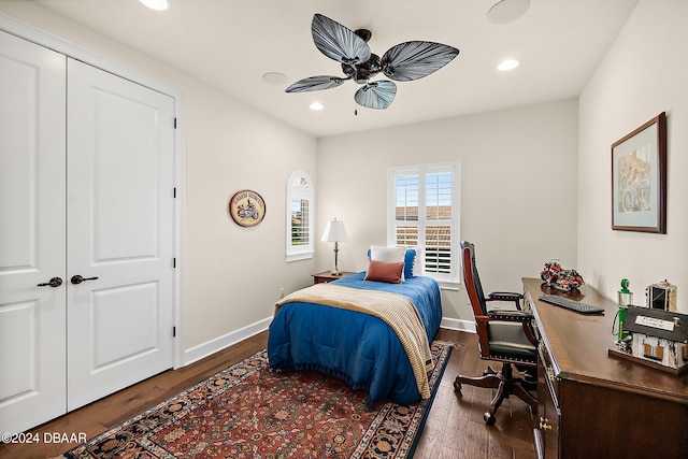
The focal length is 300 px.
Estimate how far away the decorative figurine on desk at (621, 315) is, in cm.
122.0
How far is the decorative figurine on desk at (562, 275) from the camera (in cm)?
258.5
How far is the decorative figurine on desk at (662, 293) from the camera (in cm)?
122.7
